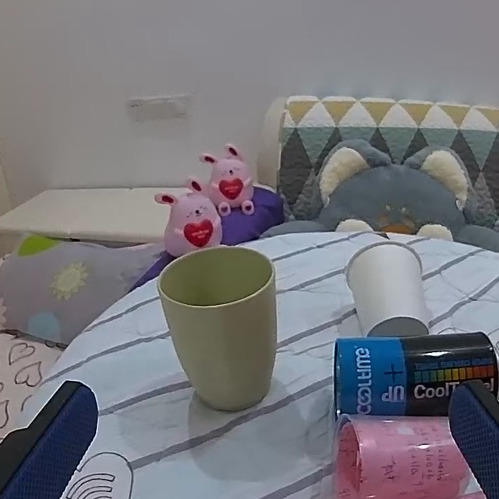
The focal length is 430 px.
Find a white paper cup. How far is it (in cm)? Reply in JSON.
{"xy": [387, 292], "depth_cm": 33.3}
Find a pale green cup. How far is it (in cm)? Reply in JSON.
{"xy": [219, 327], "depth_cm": 25.4}
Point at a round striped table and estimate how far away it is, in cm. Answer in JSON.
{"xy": [168, 457], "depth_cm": 26.0}
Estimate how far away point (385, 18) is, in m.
1.039
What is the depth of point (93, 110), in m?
1.448
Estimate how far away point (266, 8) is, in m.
1.118
